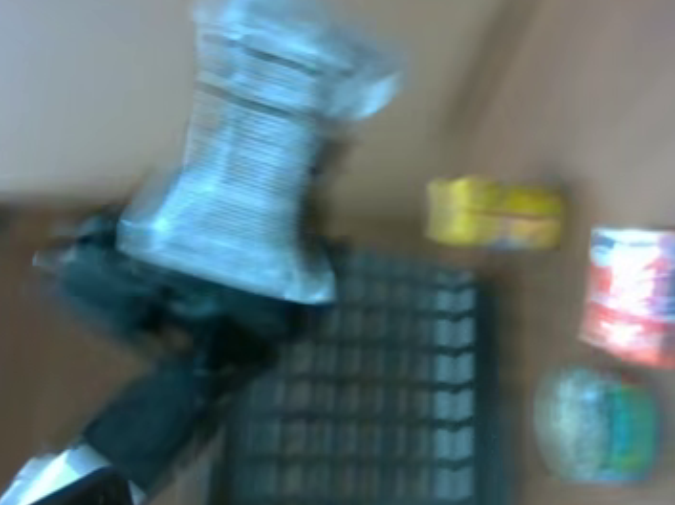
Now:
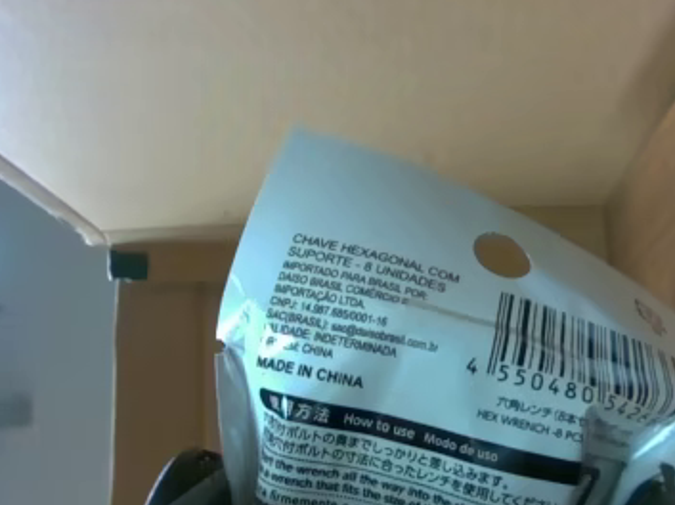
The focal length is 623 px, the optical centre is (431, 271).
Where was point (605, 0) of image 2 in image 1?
[422, 39]
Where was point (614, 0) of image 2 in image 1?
[428, 40]
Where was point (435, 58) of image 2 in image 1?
hidden
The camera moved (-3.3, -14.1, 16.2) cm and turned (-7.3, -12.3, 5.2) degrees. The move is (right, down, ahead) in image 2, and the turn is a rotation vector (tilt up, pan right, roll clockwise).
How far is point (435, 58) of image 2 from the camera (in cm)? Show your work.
Match in image 1: hidden, so can't triangulate
Depth: about 58.0 cm
